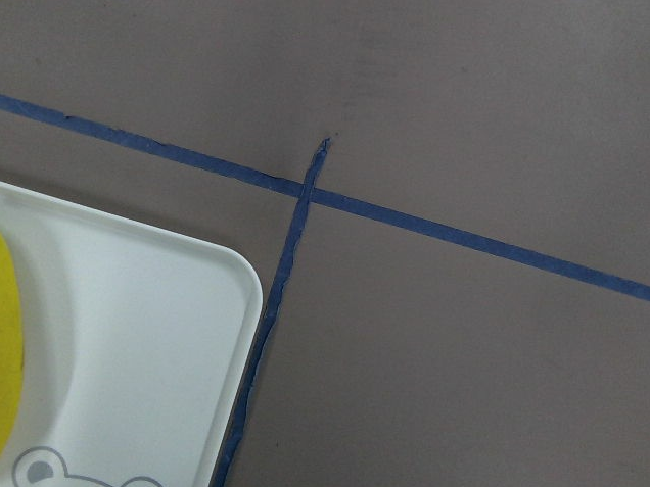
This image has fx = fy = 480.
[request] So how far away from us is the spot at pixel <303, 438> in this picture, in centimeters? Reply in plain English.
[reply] Around 31.1 cm.
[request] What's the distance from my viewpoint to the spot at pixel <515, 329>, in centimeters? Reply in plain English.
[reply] Roughly 31.8 cm.
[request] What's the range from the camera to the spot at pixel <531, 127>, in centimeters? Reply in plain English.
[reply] It's roughly 32.3 cm from the lens.
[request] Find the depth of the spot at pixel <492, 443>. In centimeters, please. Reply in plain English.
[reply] Estimated at 31.4 cm.
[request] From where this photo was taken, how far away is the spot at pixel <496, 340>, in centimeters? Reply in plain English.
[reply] It's roughly 31.7 cm from the lens.
